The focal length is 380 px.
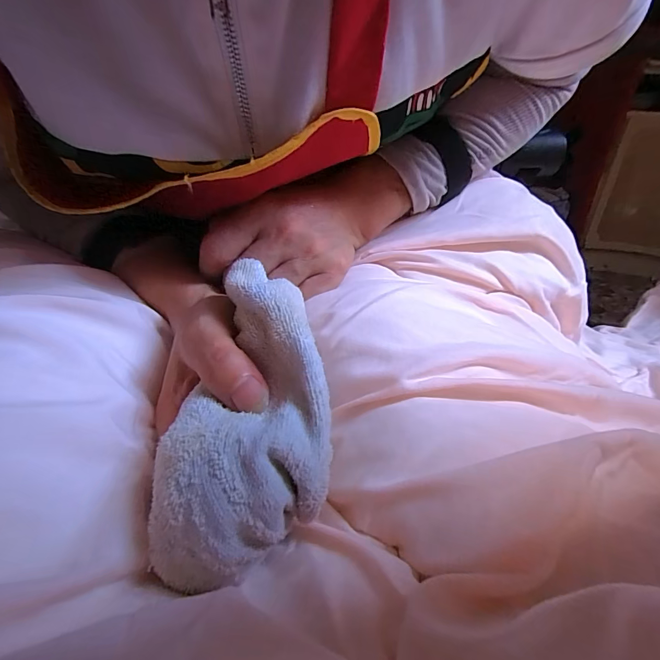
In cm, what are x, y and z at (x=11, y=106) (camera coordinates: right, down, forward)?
(-15.4, -10.8, 18.3)

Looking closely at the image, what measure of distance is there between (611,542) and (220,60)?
24.5 centimetres

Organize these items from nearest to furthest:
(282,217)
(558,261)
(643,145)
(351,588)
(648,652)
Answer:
(648,652)
(351,588)
(282,217)
(558,261)
(643,145)

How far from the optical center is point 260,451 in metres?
0.118

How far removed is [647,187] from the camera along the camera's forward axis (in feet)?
4.246

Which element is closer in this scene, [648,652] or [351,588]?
[648,652]

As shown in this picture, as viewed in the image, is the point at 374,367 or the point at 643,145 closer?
the point at 374,367

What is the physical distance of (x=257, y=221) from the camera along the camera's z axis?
213 mm

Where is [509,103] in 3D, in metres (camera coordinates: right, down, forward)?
(0.129, -0.163, 0.272)

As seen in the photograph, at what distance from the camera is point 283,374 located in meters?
0.158

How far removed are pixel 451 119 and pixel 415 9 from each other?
0.399ft

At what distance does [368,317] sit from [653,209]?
5.224 ft

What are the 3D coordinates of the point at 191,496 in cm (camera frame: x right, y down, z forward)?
(-4.3, 5.2, 11.7)

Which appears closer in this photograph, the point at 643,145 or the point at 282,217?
the point at 282,217

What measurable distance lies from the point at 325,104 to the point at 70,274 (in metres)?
0.161

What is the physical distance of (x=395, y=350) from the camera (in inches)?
7.32

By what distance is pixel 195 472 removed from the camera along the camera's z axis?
120 millimetres

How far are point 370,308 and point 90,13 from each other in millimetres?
163

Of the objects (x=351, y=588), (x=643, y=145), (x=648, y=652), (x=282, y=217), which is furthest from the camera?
(x=643, y=145)

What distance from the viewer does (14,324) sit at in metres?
0.160

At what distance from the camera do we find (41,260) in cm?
21.4

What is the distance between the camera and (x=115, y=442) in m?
0.153
